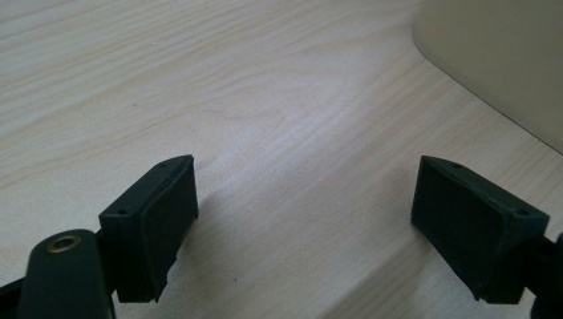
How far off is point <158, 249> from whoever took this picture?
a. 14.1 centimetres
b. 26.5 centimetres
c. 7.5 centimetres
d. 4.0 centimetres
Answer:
c. 7.5 centimetres
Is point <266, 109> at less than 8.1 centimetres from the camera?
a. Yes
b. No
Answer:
b. No
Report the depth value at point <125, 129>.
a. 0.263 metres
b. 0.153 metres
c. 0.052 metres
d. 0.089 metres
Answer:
b. 0.153 metres
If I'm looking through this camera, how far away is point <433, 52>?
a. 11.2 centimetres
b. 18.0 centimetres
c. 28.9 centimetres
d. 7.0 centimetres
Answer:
b. 18.0 centimetres
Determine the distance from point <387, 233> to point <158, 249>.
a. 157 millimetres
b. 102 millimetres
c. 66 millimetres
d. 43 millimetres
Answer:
b. 102 millimetres
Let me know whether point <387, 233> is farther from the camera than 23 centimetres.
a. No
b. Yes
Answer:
a. No
